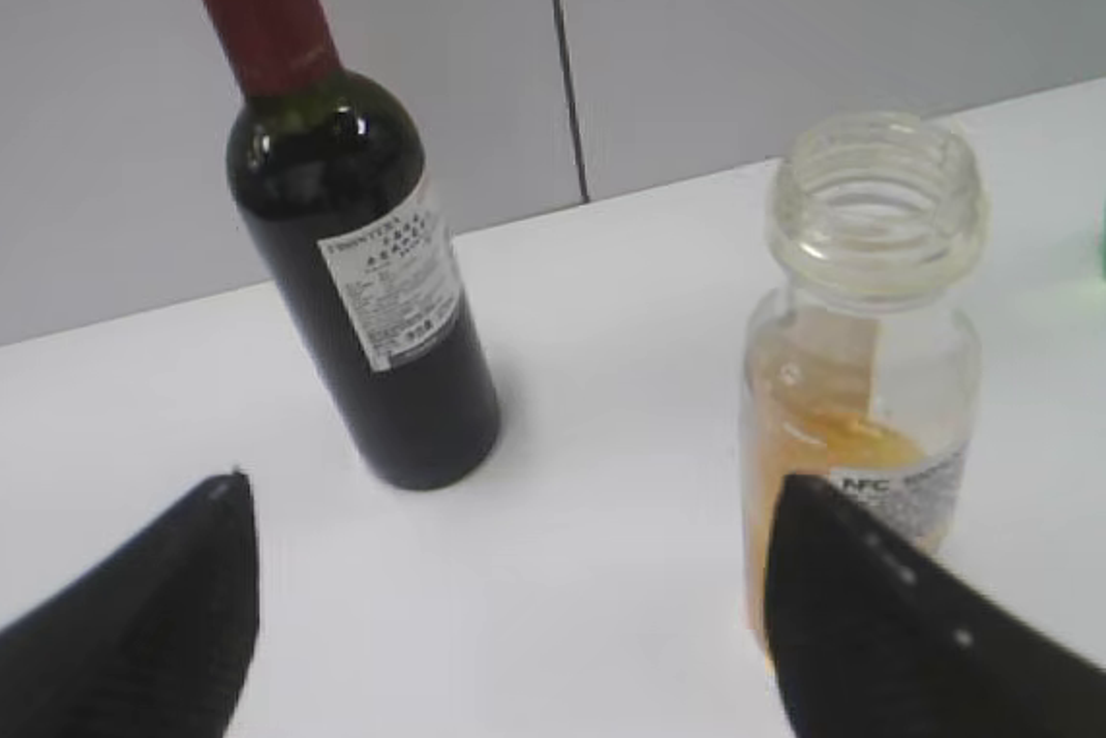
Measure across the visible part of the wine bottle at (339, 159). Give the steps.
True span ≈ 5.6 cm
Endpoints: (233, 195), (417, 133)
Span in the image = √((417 - 233)² + (195 - 133)²) = 194 px
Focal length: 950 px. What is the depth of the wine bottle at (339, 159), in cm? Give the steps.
Distance = focal length × true span / span in the image = 950 × 5.6 / 194 = 27.4 cm
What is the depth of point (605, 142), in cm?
45.0
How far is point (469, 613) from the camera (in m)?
0.318
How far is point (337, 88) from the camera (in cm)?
26.2
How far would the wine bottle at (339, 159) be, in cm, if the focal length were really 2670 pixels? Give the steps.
Distance = focal length × true span / span in the image = 2670 × 5.6 / 194 = 77.1 cm
